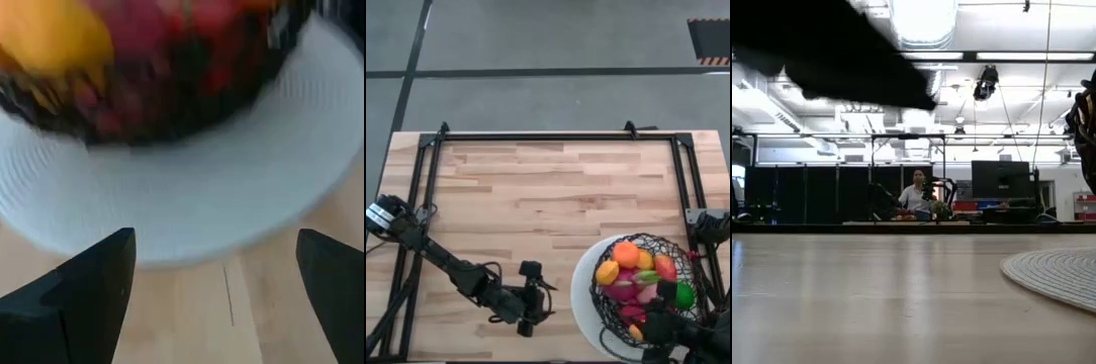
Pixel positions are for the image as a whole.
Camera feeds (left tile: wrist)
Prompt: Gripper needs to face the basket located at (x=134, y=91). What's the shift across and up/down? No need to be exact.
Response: Just 4cm to the left and 4cm up.

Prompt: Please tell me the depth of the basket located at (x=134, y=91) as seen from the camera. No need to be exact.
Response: I'd estimate 20cm.

